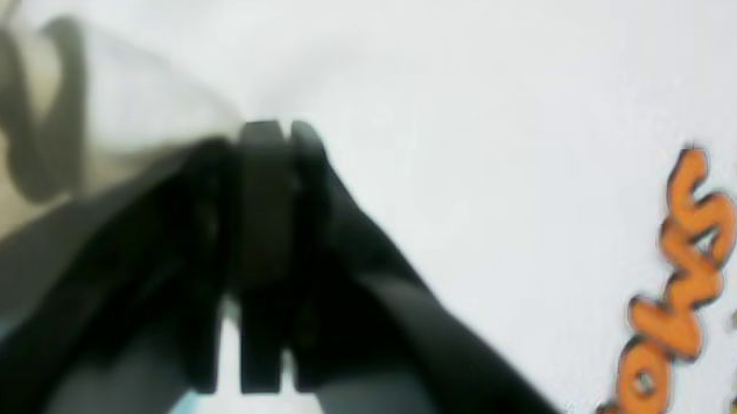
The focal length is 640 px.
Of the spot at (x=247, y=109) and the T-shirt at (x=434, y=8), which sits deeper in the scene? T-shirt at (x=434, y=8)
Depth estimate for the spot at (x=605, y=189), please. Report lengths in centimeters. 26.6
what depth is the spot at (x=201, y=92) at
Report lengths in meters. 0.153
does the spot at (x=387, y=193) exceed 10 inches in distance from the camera No
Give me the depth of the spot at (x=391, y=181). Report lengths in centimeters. 19.6
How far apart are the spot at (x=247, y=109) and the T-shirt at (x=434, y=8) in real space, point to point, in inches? 3.0
